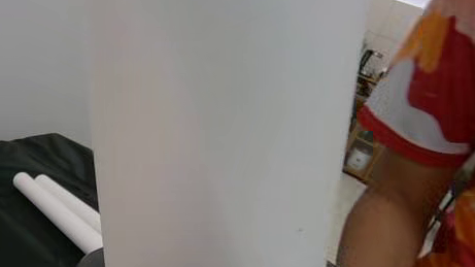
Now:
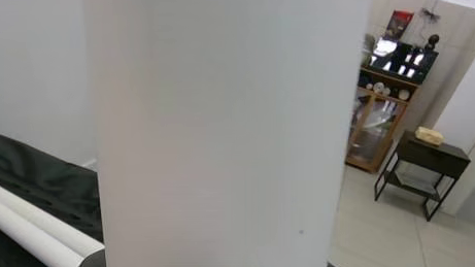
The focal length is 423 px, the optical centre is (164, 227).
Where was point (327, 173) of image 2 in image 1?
on the gripper
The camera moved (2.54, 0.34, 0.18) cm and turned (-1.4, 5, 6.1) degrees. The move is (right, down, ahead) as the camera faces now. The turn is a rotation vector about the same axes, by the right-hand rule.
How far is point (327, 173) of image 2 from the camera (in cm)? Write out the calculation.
Match in image 1: it moves with the camera, so can't triangulate
Estimated depth ≈ 5.6 cm
